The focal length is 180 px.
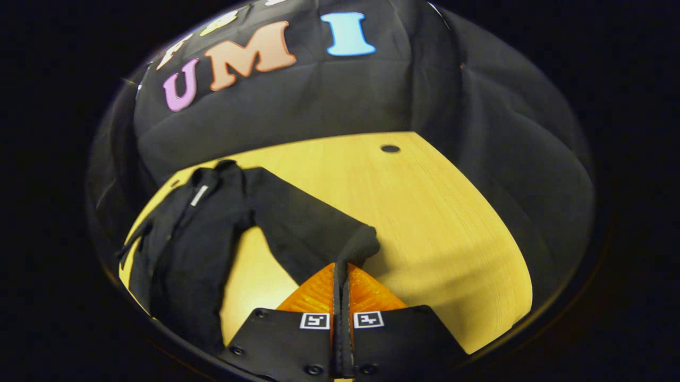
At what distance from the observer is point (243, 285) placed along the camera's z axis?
0.195 metres

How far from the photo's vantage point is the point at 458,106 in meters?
0.413

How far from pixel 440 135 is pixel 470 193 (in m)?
0.365

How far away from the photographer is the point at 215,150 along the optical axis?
0.501 m

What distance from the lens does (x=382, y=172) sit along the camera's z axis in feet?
1.191

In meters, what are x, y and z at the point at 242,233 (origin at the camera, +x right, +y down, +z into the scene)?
(-0.158, 0.049, 0.265)

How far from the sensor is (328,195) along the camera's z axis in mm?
323

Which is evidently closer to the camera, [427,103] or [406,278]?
[406,278]

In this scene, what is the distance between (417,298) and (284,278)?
0.171 m

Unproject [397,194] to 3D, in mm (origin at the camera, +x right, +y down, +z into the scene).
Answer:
(114, -27, 309)

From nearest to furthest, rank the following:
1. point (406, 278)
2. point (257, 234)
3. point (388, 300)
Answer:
point (388, 300), point (406, 278), point (257, 234)

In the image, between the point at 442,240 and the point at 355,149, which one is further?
the point at 355,149

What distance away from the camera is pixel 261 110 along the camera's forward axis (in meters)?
0.421

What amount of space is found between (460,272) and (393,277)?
0.331ft

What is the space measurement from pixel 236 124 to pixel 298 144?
0.230 meters

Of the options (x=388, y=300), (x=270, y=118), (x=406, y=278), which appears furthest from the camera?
(x=270, y=118)

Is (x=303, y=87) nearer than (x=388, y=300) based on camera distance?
No

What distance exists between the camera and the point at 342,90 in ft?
1.292

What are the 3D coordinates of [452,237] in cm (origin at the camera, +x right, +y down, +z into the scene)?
(18.4, 5.4, 22.7)

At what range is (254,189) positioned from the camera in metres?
0.330

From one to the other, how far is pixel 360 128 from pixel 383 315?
55.7 cm

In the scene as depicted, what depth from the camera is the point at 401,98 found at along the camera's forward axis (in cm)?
40.9

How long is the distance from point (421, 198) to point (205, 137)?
0.701 metres
